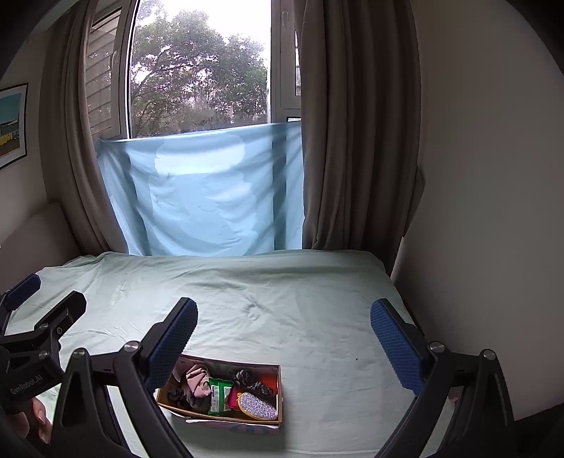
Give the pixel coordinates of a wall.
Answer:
(494, 211)

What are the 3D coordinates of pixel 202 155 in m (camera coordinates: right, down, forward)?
(-0.415, -0.441, 1.019)

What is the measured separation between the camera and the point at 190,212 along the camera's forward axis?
119.5cm

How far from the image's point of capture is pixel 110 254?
1.000m

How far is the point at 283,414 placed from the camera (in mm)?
442

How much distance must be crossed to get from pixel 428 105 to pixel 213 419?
51.81 inches

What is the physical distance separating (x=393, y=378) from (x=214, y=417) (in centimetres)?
51.4

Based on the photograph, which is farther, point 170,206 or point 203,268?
point 170,206

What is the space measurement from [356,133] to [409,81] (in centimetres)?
39.3

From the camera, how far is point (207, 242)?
1.303m

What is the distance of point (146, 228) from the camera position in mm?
1203

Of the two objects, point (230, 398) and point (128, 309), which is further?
point (128, 309)

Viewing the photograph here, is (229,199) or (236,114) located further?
(229,199)

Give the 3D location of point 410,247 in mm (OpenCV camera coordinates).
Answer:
(648, 36, 954)

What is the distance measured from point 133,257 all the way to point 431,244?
4.963 ft

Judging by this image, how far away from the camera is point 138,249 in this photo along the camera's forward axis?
1.271 metres

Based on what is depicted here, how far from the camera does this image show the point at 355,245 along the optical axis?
3.646ft

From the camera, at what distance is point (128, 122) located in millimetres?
882
